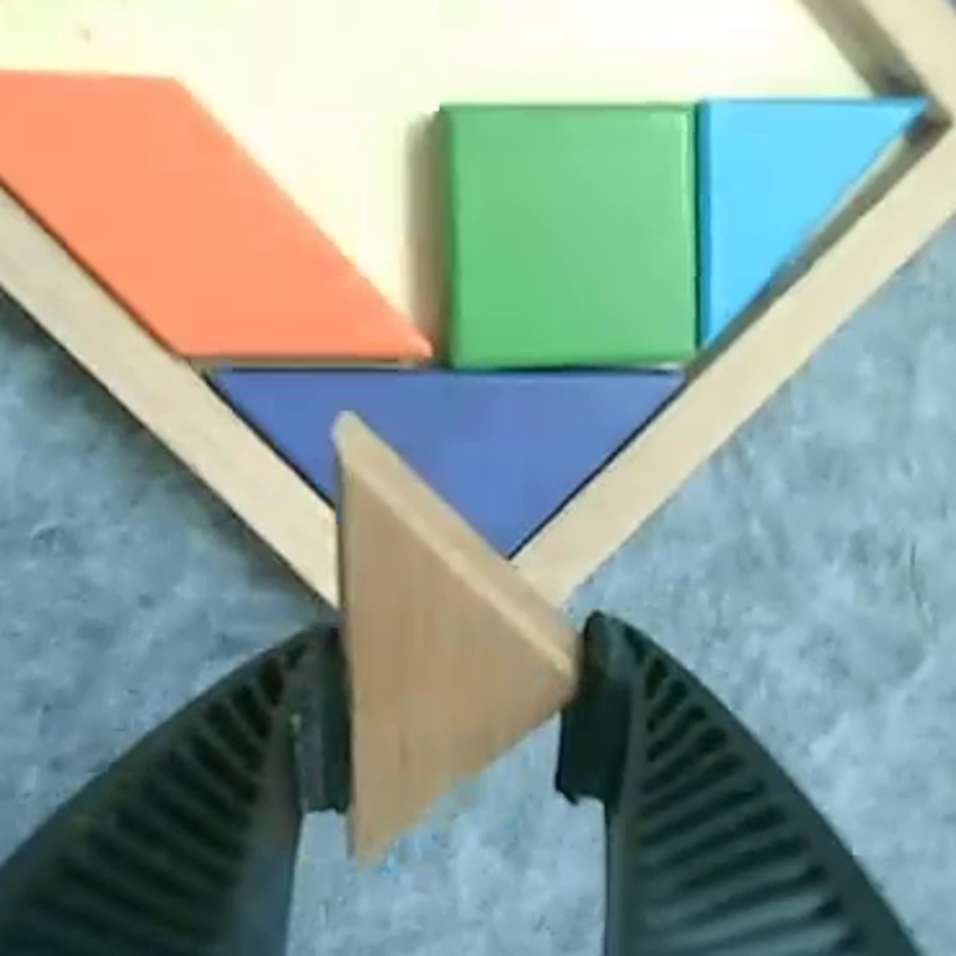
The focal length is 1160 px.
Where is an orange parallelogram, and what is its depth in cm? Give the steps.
Pixel: (156, 213)
Endpoints: (95, 279), (234, 140)
Span in the image = sqrt((234 - 95)**2 + (279 - 140)**2) = 197 px
Actual span ~ 2.7 cm
Distance from the camera = focal length * actual span / span in the image = 1160 * 2.7 / 197 = 15.9 cm
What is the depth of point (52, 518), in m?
0.167
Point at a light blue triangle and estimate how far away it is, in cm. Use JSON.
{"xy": [776, 174], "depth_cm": 17.1}
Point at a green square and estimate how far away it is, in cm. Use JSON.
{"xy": [564, 228], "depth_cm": 16.8}
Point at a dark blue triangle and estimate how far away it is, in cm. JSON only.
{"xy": [466, 419], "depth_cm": 17.1}
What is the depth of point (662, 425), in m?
0.175
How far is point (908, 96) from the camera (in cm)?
17.8
